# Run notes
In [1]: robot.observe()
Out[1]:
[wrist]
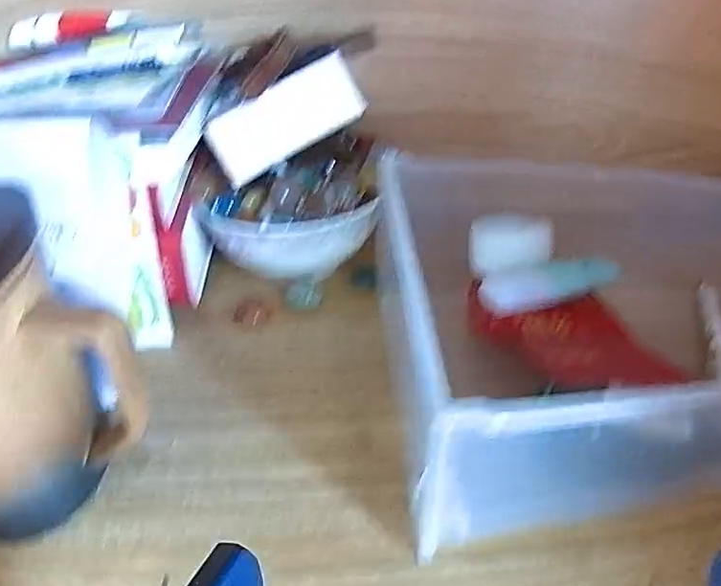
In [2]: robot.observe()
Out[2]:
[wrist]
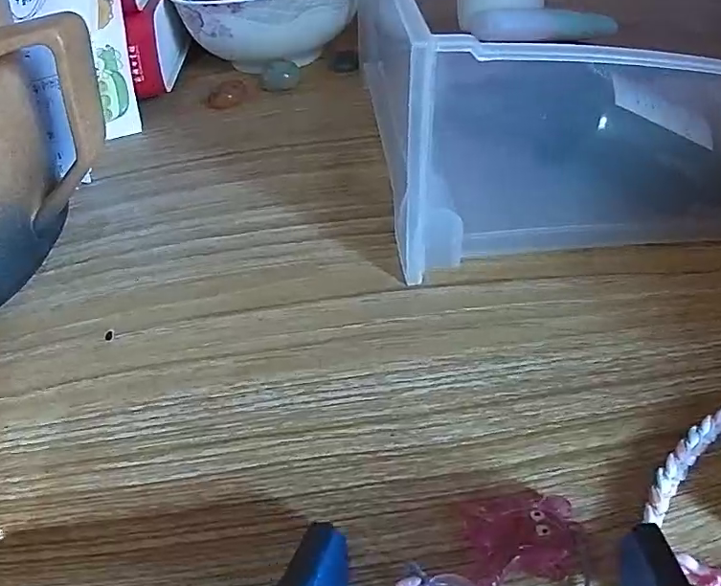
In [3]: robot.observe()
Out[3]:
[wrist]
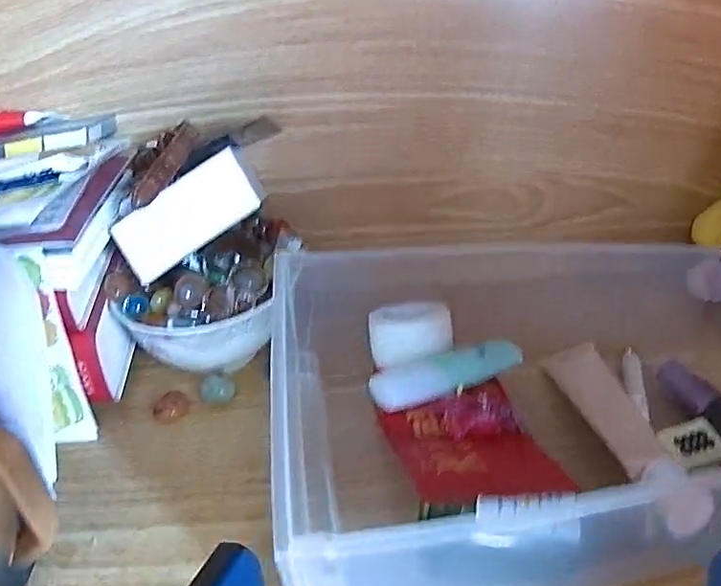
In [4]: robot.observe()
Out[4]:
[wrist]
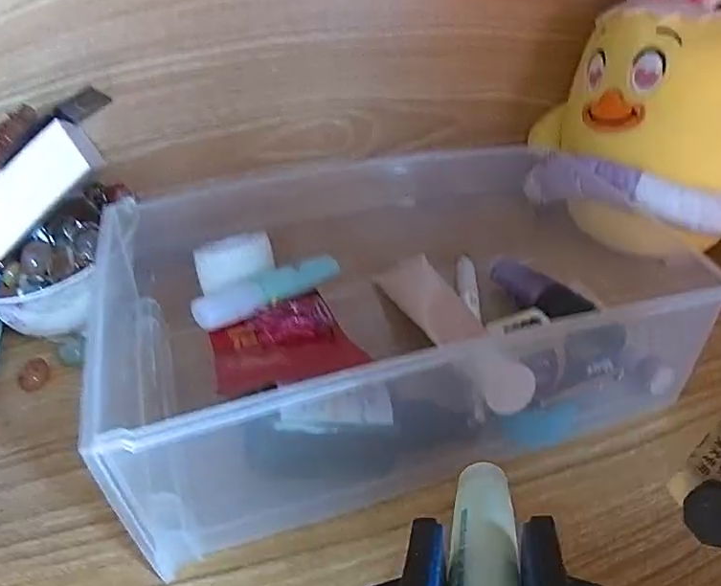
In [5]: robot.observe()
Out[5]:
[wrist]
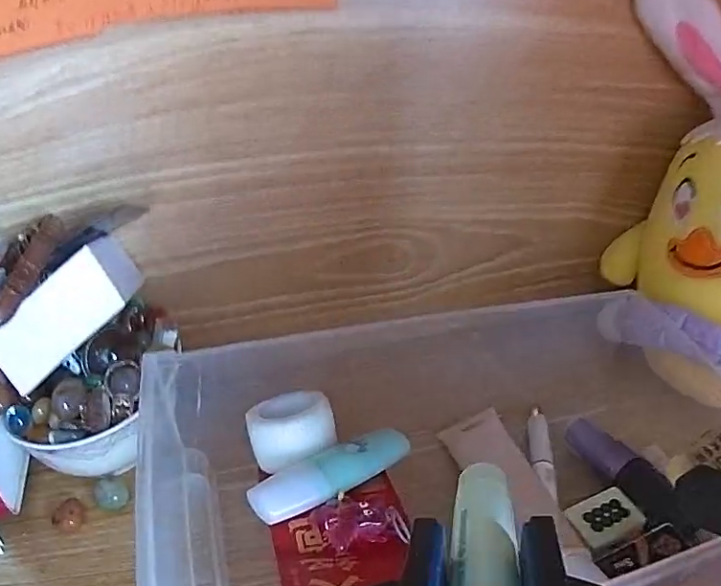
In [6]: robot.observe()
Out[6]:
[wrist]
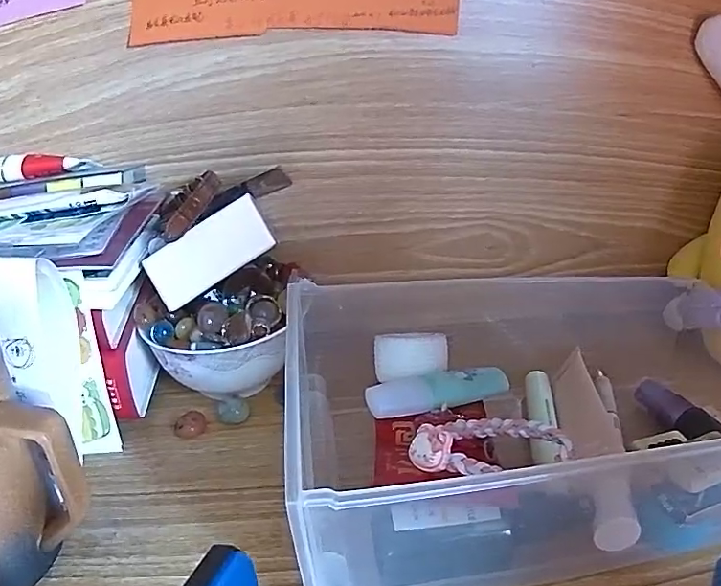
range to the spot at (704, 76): 15 inches
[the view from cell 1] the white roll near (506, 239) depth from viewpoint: 10 inches
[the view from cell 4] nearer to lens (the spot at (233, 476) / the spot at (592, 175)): The spot at (233, 476)
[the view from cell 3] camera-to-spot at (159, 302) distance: 11 inches
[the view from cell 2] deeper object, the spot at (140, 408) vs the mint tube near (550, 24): The mint tube near (550, 24)
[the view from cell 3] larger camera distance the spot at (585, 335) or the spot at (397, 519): The spot at (585, 335)
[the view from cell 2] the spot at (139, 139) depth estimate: 10 inches
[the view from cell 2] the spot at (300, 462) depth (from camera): 6 inches
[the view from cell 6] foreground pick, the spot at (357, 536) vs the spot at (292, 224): The spot at (357, 536)
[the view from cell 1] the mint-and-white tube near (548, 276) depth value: 10 inches
